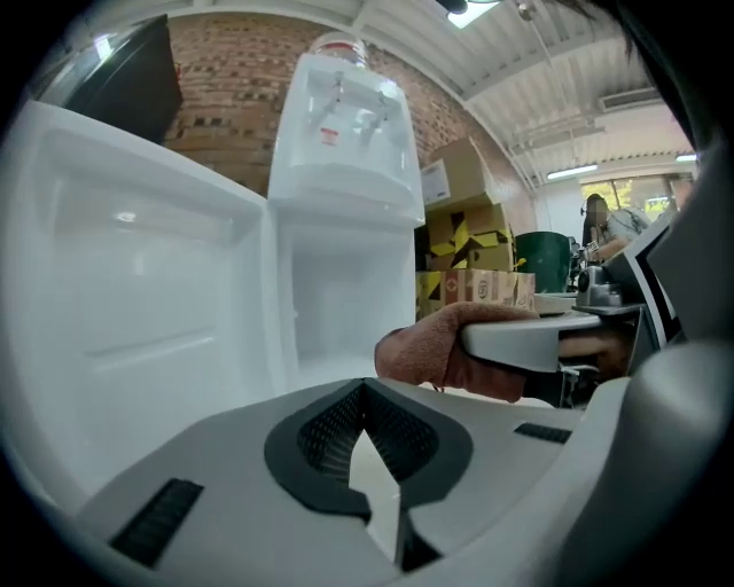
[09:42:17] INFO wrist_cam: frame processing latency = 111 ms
Operator: From the camera's point of view, which is nearer: pixel (231, 399) or the cloth near (431, 343)? Return JSON.
Robot: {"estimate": "cloth near (431, 343)"}
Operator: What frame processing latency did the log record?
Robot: 111 ms
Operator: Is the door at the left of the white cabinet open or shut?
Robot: It is swung wide open.
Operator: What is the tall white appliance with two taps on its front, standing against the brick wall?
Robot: It is a water dispenser.
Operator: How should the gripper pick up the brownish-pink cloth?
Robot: Pinch a loose fold of it gently and lift slowly so it doesn't snag on anything.
